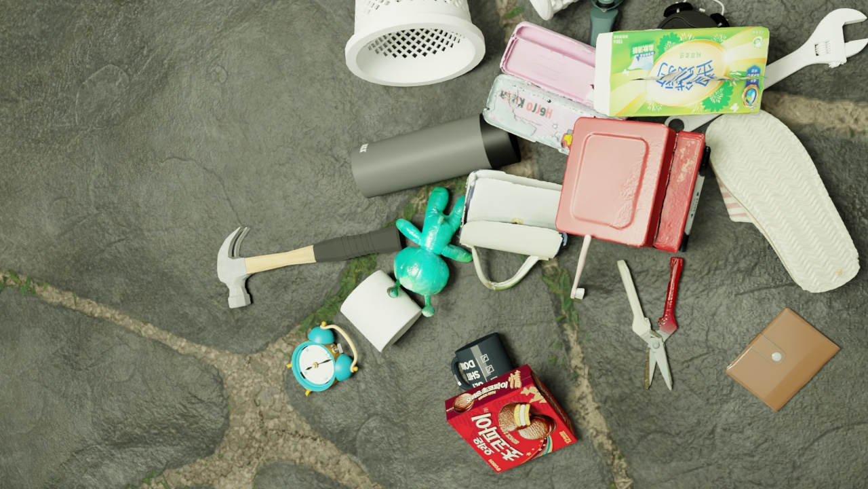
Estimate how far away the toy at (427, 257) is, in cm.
93.9
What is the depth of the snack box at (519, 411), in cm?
90.0
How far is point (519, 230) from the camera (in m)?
0.861
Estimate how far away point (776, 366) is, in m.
0.843
